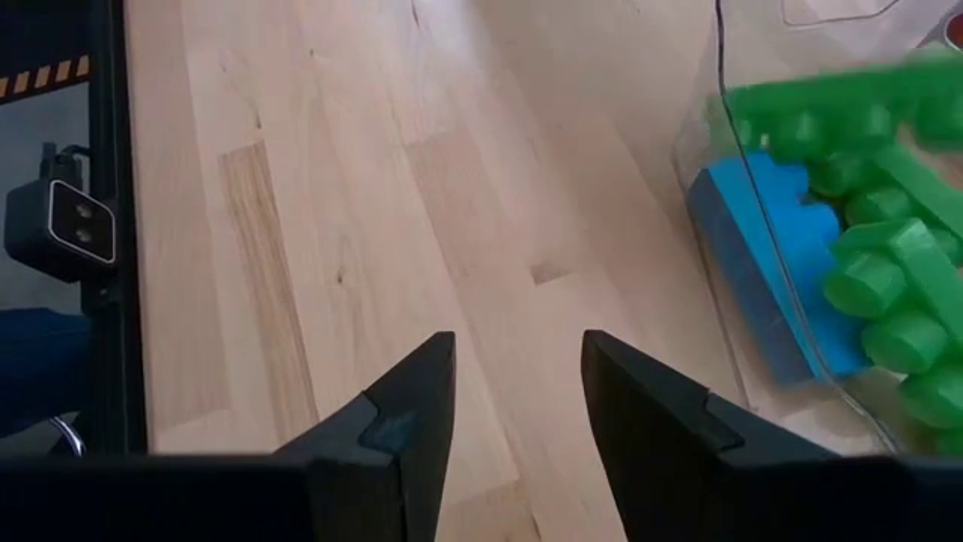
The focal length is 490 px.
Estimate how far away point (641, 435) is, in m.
0.083
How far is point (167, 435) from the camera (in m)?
0.271
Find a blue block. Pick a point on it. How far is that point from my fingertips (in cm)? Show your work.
Where the fingertips would meet: pixel (530, 354), depth ~ 10.9 cm
Blue block: pixel (724, 204), depth ~ 26.9 cm
Ahead = object depth - fingertip depth = 26.9 - 10.9 = 16.0 cm
Right of the fingertips ~ 12.4 cm
Down from the fingertips ~ -5.6 cm
Distance = sqrt(ahead**2 + right**2 + down**2) = sqrt(16.0**2 + 12.4**2 + (-5.6)**2) = 21.0 cm
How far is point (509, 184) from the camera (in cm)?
32.4
